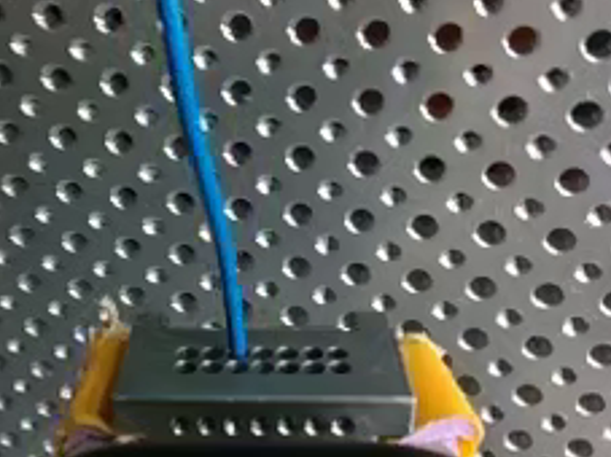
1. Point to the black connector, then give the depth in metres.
column 265, row 366, 0.11 meters
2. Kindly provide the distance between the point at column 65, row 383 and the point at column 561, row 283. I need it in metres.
I'd say 0.19 meters.
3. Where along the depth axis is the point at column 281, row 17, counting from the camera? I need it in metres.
It's 0.24 meters away.
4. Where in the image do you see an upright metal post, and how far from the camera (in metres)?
I don't see the upright metal post anywhere in the frame.
